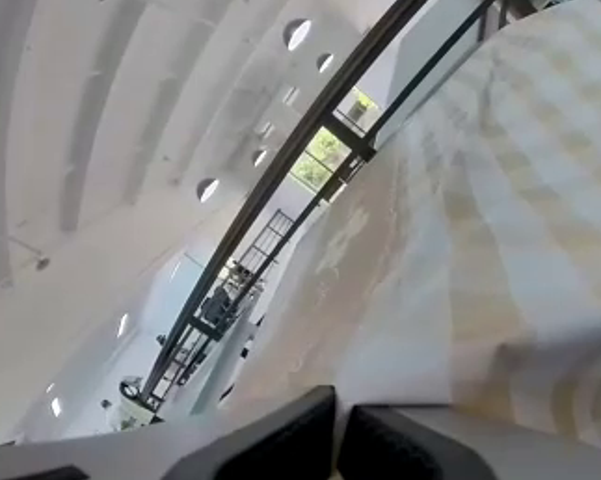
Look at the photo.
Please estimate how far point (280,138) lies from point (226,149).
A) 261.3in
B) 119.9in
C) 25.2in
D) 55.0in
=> D
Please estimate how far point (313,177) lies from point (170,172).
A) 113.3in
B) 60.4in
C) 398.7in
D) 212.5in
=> A
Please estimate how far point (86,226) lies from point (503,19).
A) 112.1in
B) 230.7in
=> B
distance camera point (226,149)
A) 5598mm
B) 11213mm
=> A
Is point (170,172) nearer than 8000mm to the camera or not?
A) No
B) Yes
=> B
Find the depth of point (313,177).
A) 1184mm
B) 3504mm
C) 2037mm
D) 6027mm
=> D
